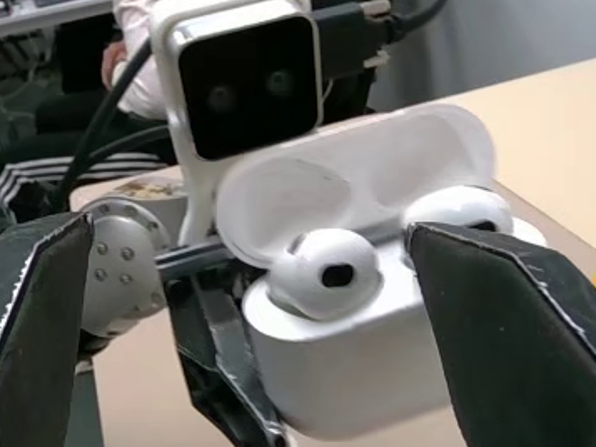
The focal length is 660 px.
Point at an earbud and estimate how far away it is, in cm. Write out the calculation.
Position in the image: (326, 276)
Opposite edges: (269, 286), (377, 264)
Size in the image = √((377 - 269)² + (286 - 264)²) = 110 px
Actual size ≈ 2.4 cm
Depth = focal length · actual size / size in the image = 660 · 2.4 / 110 = 14.4 cm
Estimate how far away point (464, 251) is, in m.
0.087
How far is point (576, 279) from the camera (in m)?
0.072
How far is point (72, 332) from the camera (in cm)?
8.6
